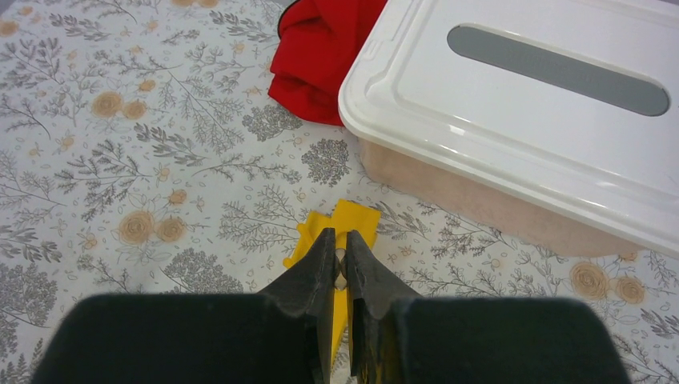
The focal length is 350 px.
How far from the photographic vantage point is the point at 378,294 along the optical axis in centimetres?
7.8

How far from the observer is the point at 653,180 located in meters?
0.234

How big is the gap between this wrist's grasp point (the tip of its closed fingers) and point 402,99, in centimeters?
15.1

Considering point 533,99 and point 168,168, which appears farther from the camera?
point 168,168

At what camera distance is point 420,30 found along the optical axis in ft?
0.929

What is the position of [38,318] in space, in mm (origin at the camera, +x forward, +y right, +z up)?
(358, -318, -129)

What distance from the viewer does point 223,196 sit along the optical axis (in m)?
0.402

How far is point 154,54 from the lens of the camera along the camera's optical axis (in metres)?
0.477

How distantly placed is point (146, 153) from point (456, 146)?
0.369 meters

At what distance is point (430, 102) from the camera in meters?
0.258

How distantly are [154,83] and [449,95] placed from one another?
1.294 ft

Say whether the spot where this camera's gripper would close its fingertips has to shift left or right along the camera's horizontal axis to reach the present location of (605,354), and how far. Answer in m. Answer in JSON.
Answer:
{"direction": "right", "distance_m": 0.024}

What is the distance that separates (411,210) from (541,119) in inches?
6.77

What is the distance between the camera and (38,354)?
1.137ft

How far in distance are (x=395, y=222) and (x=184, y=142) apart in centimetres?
27.5

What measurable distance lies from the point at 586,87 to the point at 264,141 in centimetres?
32.7

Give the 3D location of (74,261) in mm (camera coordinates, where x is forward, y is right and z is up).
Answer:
(379, -297, -72)

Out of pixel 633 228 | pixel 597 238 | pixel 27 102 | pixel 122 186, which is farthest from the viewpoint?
pixel 27 102

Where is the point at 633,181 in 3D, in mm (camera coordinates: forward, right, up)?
(234, 199, 10)

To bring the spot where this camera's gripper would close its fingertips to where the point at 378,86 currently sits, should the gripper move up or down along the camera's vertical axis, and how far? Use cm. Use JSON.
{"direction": "up", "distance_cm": 10.2}

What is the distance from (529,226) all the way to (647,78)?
0.475ft

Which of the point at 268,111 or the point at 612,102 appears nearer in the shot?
the point at 612,102

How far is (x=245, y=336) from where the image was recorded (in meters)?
0.032

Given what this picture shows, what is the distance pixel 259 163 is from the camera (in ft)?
1.363

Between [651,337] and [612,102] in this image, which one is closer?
[612,102]

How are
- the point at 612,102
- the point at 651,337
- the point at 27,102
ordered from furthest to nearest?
the point at 27,102
the point at 651,337
the point at 612,102

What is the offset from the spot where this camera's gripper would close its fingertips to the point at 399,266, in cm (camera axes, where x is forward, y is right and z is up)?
(22.0, 6.1, -5.7)
